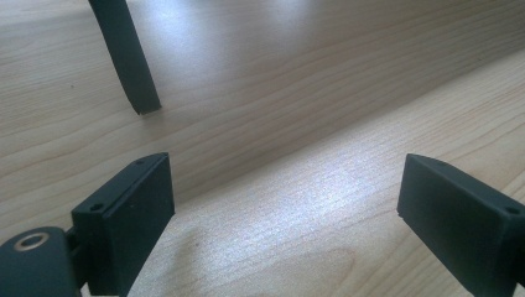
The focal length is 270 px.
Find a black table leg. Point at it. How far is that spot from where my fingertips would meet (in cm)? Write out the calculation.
Where the fingertips would meet: pixel (285, 166), depth ≈ 11.4 cm
Black table leg: pixel (108, 20), depth ≈ 11.2 cm
Ahead = object depth − fingertip depth = 11.2 − 11.4 = -0.2 cm
Right of the fingertips ≈ -7.4 cm
Down from the fingertips ≈ -6.1 cm
Distance = √(ahead² + right² + down²) = √((-0.2)² + (-7.4)² + (-6.1)²) = 9.6 cm
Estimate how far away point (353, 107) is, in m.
0.17
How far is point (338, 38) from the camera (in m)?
0.22
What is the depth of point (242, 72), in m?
0.19
